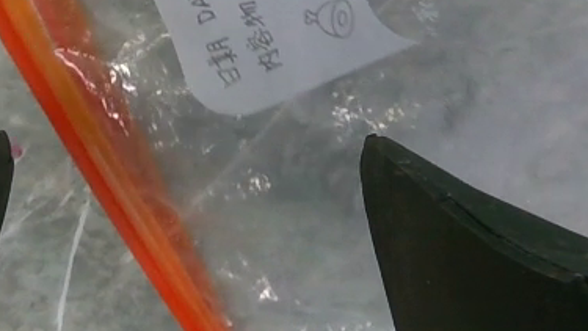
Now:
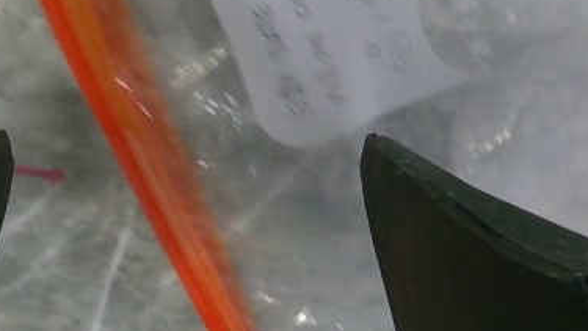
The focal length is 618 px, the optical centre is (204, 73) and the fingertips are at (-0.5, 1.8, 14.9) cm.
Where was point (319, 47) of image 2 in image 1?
[251, 15]
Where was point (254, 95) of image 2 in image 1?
[185, 64]
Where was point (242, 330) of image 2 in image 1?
[204, 307]
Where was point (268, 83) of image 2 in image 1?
[200, 52]
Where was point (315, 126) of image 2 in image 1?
[251, 94]
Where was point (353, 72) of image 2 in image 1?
[290, 40]
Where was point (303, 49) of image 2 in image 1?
[235, 17]
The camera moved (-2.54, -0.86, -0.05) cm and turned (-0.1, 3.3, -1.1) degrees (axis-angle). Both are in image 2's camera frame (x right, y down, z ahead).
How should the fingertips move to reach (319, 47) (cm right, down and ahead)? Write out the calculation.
Match in image 1: (251, 15)
Lens distortion: small
Without the rotation = (251, 15) rotated by (0.1, -3.3, 1.1) degrees = (216, 15)
Disparity in x = 216 - 319 = -103 px
Pixels from centre = 216 - 204 = 12 px
Depth = (focal length * move right - pixels from centre * move ahead) / disparity = (618 * (-2.54) - 12 * (-0.05)) / (-103) = (-1569.72 - (-0.6)) / (-103) = -1569.12 / (-103) = 15.2 cm
Right of the camera = (x - centre x) * depth / focal length = (319 - 204) * 15.2 / 618 = 2.8 cm
Down from the camera = (y - centre y) * depth / focal length = (47 - 73) * 15.2 / 618 = -0.6 cm
From the fingertips = (right, down, depth) - fingertips = (2.8, -0.6, 15.2) - (-0.5, 1.8, 14.9) = (3.3, -2.4, 0.3) cm
Would closing now pinch that exact spot? no
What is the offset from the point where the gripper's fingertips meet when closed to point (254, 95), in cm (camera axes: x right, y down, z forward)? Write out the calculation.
Match in image 1: (185, 64)
Lens distortion: small
Without the rotation = (185, 64) rotated by (0.1, -3.3, 1.1) degrees = (149, 62)
Disparity in x = 149 - 254 = -105 px
Pixels from centre = 149 - 204 = -55 px
Depth = (focal length * move right - pixels from centre * move ahead) / disparity = (618 * (-2.54) - (-55) * (-0.05)) / (-105) = (-1569.72 - 2.75) / (-105) = -1572.47 / (-105) = 15.0 cm
Right of the camera = (x - centre x) * depth / focal length = (254 - 204) * 15.0 / 618 = 1.2 cm
Down from the camera = (y - centre y) * depth / focal length = (95 - 73) * 15.0 / 618 = 0.5 cm
From the fingertips = (right, down, depth) - fingertips = (1.2, 0.5, 15.0) - (-0.5, 1.8, 14.9) = (1.7, -1.3, 0.1) cm
Would closing now pinch that exact spot? maybe
